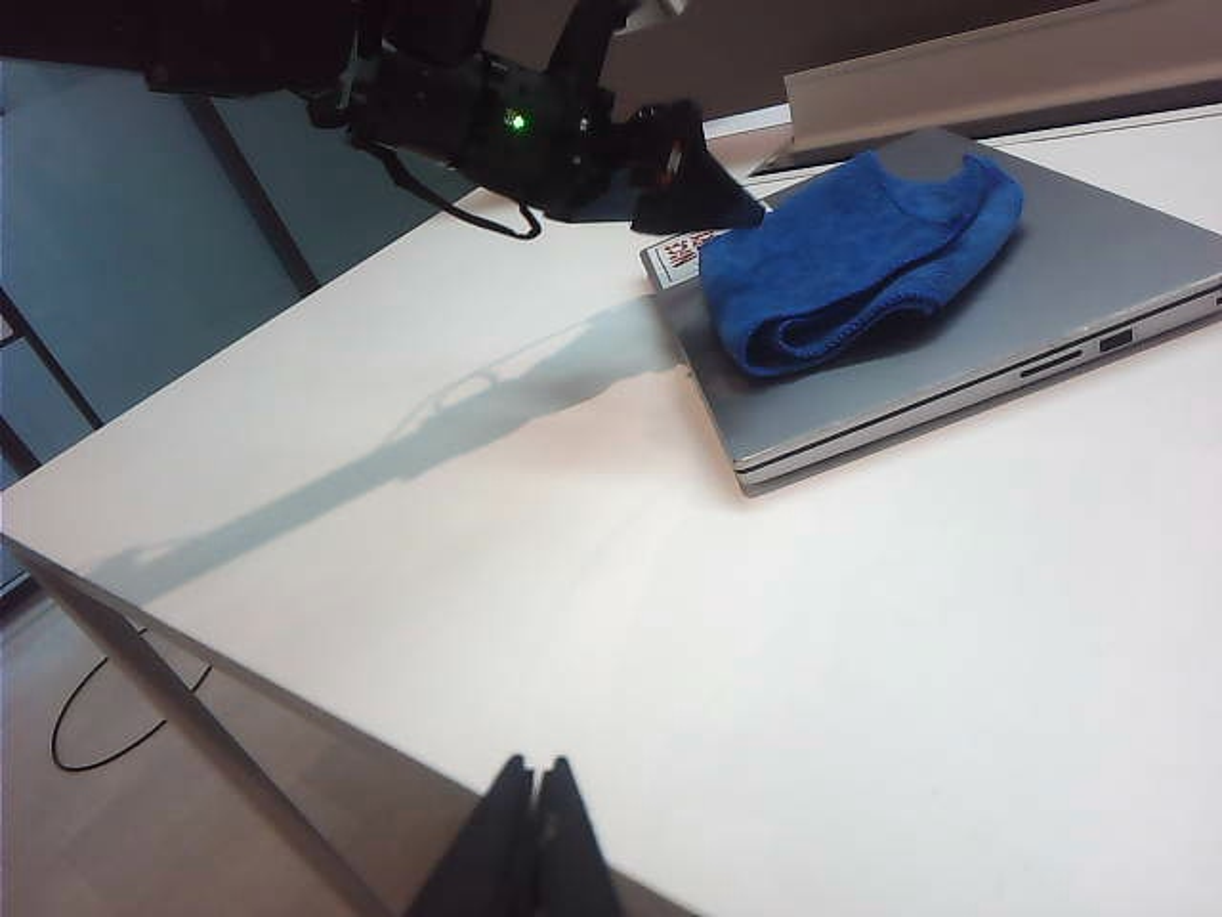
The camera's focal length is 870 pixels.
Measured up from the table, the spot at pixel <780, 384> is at 19 millimeters.
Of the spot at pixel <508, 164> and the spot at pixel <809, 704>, the spot at pixel <508, 164> is higher.
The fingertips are 140 millimeters off the table.
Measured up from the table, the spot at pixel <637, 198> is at 107 millimeters.
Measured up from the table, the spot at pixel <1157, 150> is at 0 millimeters.
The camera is 213 millimeters above the table.
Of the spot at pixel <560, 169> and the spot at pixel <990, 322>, the spot at pixel <990, 322> is lower.
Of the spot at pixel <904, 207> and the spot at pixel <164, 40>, the spot at pixel <164, 40> is higher.
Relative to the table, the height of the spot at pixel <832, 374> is 20 millimeters.
